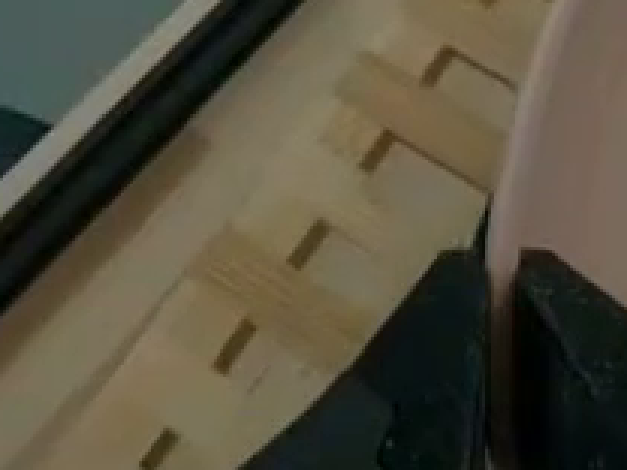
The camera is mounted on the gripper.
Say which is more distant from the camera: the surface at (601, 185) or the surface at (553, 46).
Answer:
surface at (601, 185)
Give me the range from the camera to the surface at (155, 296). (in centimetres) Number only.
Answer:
39.0
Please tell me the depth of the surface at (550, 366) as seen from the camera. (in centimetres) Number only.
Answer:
8.3
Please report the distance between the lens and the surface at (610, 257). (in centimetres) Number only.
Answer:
12.8
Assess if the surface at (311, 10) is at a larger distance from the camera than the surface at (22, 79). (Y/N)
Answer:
N.
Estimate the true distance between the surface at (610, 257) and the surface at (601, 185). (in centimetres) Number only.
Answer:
1.0
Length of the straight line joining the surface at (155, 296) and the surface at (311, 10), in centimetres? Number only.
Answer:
14.1
